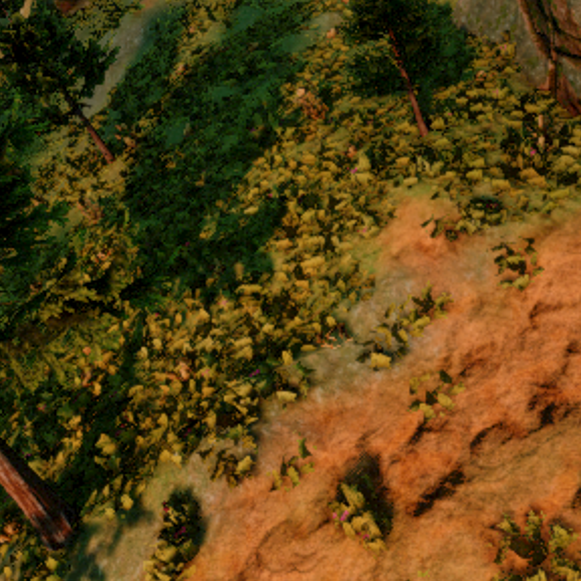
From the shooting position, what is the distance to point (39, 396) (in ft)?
44.6

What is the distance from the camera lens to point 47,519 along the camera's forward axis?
1014 cm

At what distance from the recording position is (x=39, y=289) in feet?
57.1

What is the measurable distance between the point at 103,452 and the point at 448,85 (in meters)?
9.04

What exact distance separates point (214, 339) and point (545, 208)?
5.87m

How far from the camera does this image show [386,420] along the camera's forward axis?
9.35 m

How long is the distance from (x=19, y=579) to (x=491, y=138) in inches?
396

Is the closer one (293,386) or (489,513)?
(489,513)

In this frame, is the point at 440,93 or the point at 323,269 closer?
the point at 323,269

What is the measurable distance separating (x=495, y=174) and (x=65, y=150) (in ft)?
60.2

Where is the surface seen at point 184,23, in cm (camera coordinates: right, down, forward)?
(-382, -961, 2189)

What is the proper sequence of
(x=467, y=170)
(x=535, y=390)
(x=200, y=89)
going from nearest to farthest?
(x=535, y=390) → (x=467, y=170) → (x=200, y=89)

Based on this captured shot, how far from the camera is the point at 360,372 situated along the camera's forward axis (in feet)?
32.3

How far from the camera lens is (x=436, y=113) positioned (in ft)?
38.1

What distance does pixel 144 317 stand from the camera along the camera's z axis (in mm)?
12620

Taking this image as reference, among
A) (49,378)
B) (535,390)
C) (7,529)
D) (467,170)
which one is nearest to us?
(535,390)

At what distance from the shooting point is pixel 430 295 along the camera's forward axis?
9949 millimetres

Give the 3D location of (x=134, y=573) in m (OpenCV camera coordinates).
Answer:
(-2.10, 3.70, 9.82)

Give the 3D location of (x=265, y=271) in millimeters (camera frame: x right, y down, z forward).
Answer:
(-435, -422, 11700)

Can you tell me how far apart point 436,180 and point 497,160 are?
108 centimetres

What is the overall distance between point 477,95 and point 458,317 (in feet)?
15.1

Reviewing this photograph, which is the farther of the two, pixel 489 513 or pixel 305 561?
pixel 305 561

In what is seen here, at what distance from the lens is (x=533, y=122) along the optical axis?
10.9 meters
